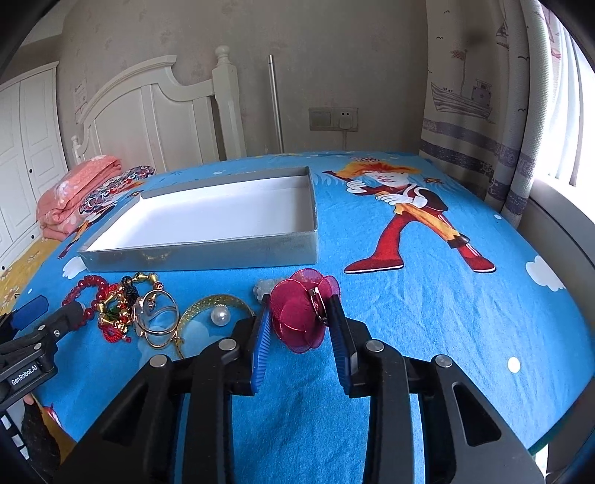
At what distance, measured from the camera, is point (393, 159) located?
18.16 inches

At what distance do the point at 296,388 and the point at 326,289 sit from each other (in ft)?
0.19

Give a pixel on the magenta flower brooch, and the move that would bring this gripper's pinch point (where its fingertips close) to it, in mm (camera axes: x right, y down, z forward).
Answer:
(303, 315), offset (1, -2, -19)

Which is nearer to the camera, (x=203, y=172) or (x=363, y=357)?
(x=363, y=357)

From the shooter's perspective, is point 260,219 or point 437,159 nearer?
point 260,219

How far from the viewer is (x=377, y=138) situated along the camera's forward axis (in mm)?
735

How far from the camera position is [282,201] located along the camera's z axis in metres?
0.29

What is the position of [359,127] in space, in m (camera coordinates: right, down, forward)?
(0.215, -0.427, 0.727)

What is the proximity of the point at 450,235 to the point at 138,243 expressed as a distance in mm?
372

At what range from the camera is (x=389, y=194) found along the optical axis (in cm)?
29.3

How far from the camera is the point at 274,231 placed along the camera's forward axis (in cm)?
23.5

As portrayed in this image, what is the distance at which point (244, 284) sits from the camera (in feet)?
0.59

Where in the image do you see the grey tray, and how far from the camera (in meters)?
(259, 248), 0.179 meters

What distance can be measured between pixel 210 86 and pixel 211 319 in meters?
0.90

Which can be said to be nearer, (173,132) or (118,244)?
(118,244)

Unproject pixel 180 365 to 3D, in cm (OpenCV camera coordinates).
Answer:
(-4.1, 4.1, 6.4)

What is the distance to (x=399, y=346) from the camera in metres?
0.12

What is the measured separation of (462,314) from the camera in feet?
0.43

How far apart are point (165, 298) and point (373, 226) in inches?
8.43
